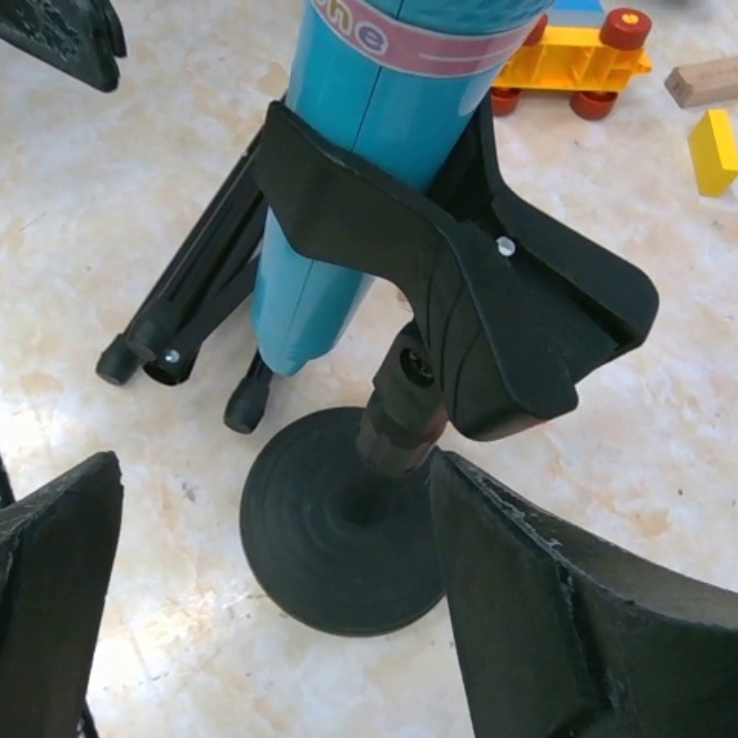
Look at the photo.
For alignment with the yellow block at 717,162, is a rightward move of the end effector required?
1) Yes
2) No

1

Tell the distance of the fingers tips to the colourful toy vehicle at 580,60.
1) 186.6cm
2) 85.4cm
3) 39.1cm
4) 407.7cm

3

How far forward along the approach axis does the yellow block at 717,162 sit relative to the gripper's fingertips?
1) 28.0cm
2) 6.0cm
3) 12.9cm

1

